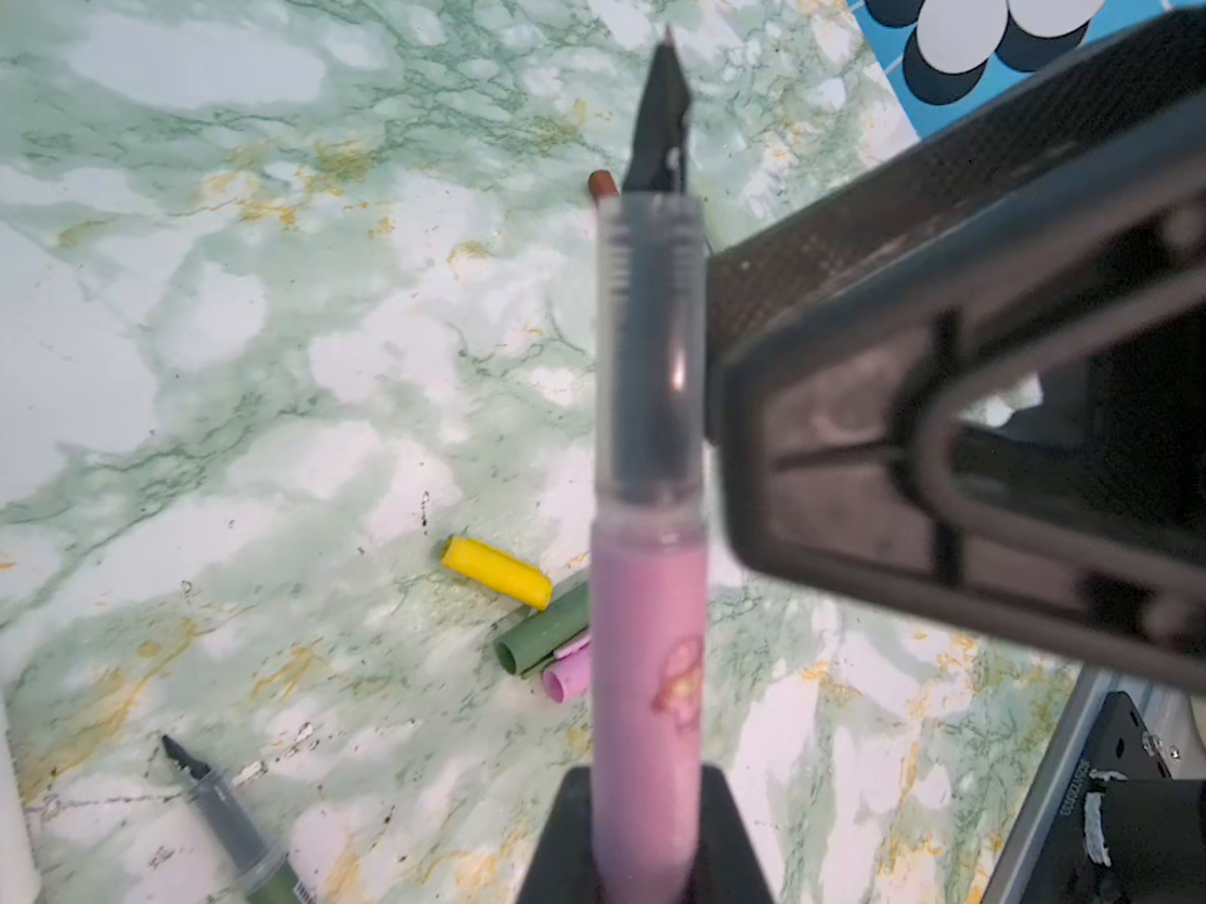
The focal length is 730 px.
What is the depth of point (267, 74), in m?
0.28
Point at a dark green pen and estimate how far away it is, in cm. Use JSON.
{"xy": [280, 900], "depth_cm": 19.1}
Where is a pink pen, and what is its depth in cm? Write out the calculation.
Position in the image: (626, 619)
Edge pixels: (591, 556), (705, 559)
Span in the image = √((705 - 591)² + (559 - 556)²) = 114 px
Physical span ≈ 1.1 cm
Distance from the camera = focal length · physical span / span in the image = 730 · 1.1 / 114 = 7.0 cm
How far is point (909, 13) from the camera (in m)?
0.68
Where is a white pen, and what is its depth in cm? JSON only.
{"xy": [12, 895], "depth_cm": 16.3}
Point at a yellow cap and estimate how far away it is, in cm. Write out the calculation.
Position in the image: (496, 571)
Edge pixels: (446, 547), (551, 594)
Span in the image = √((551 - 446)² + (594 - 547)²) = 115 px
Physical span ≈ 4.1 cm
Distance from the camera = focal length · physical span / span in the image = 730 · 4.1 / 115 = 26.0 cm
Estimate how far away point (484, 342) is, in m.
0.30
